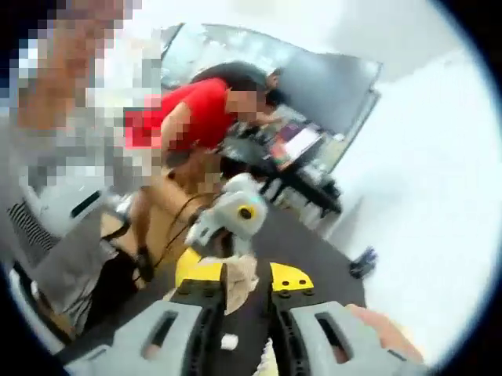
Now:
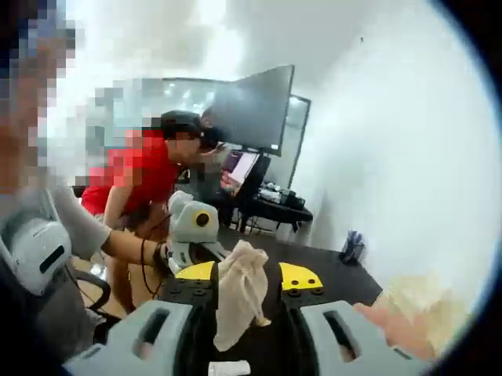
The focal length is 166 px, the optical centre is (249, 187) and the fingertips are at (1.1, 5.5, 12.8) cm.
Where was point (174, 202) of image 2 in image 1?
[230, 184]
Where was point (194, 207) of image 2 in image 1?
[245, 200]
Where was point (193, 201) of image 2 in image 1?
[246, 191]
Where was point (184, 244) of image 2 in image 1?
[216, 224]
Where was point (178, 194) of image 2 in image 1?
[236, 179]
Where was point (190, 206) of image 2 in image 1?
[242, 196]
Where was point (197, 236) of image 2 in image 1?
[234, 226]
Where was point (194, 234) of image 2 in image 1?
[233, 223]
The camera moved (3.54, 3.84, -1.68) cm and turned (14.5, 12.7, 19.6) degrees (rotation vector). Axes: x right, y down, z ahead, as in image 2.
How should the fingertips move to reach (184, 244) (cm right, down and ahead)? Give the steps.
Match in image 1: (216, 224)
Lens distortion: too large to triangulate
Depth by eye: about 23.2 cm
Right of the camera: about -10.0 cm
Down from the camera: about 8.9 cm
Offset = (right, down, depth) - fingertips = (-10.0, 8.9, 23.2) - (1.1, 5.5, 12.8) = (-11.1, 3.4, 10.4) cm
Would the fingertips close on that exact spot? no
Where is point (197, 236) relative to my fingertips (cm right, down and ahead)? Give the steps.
Match in image 1: (234, 226)
Lens distortion: too large to triangulate
Depth by eye: about 24.8 cm
Right of the camera: about -8.4 cm
Down from the camera: about 7.9 cm
Offset = (right, down, depth) - fingertips = (-8.4, 7.9, 24.8) - (1.1, 5.5, 12.8) = (-9.5, 2.4, 12.0) cm
Would the fingertips close on that exact spot? no
